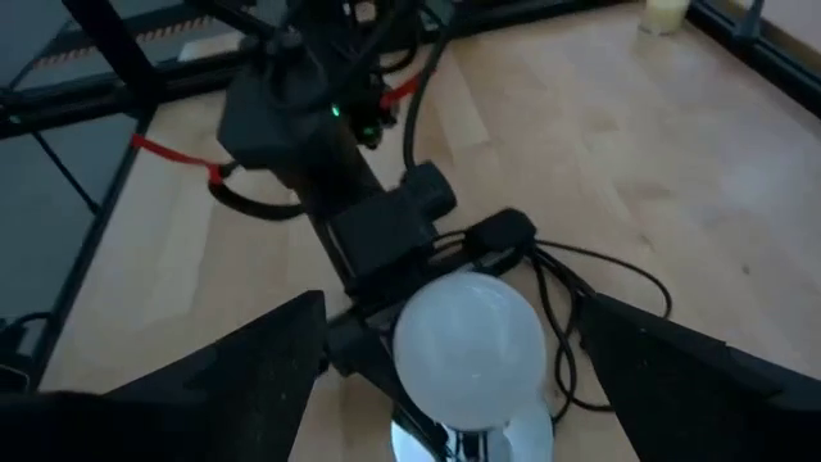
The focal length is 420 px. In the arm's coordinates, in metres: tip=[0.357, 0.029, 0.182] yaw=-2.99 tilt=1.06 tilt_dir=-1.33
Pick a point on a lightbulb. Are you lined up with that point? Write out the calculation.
Lightbulb: pixel (468, 339)
Going straight down, the gripper lands at: (468, 383)
Gap right in the picture ≈ 0.002 m
Gap up in the picture ≈ 0.014 m
Picture right, in the arm's axes = (cos(yaw), sin(yaw)) = (cos(-2.99), sin(-2.99)) = (-0.989, -0.151)
Picture up, in the arm's axes = (-sin(yaw), cos(yaw)) = (0.151, -0.989)
Move = gap right * picture right + gap up * picture up = 0.002 * (-0.989, -0.151) + 0.014 * (0.151, -0.989) = (0.000, -0.014) m
Goal = tip + move = (0.357, 0.029) + (0.000, -0.014) = (0.357, 0.015) m
Length of the move = sqrt(0.000^2 + (-0.014)^2) = 0.014 m
Lined up (within 0.02 m)? 0.014 < 0.02, so yes
